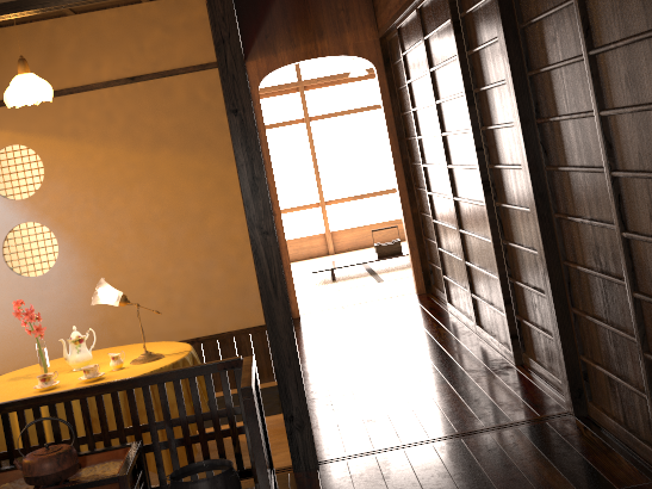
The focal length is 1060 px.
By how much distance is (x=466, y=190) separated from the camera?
5867 millimetres

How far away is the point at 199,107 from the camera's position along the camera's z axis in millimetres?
8022

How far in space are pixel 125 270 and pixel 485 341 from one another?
3163 mm

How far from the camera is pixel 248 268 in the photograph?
8148 millimetres

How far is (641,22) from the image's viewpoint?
2.84m

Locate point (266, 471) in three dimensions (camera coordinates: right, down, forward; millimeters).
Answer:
(-205, 772, 3698)

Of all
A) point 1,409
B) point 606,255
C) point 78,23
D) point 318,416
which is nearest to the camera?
point 606,255

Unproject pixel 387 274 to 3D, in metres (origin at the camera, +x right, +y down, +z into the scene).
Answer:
(0.57, 0.27, 9.74)

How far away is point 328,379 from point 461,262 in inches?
47.4

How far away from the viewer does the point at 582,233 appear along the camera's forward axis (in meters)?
3.98

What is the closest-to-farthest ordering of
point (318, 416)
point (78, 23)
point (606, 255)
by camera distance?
point (606, 255)
point (318, 416)
point (78, 23)

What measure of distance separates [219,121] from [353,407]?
3.47 meters

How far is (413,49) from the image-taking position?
6.71 metres

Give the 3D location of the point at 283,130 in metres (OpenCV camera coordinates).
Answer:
(-0.67, -1.78, 16.45)

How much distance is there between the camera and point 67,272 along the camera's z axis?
8.07 m

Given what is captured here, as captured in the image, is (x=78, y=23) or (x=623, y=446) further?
(x=78, y=23)

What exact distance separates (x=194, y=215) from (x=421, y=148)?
6.36 ft

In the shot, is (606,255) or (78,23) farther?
(78,23)

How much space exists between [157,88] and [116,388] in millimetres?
4196

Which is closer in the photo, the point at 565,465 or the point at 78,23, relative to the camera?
the point at 565,465

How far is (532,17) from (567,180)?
0.64 metres

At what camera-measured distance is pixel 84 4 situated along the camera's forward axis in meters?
4.19

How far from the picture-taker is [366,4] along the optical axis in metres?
8.03
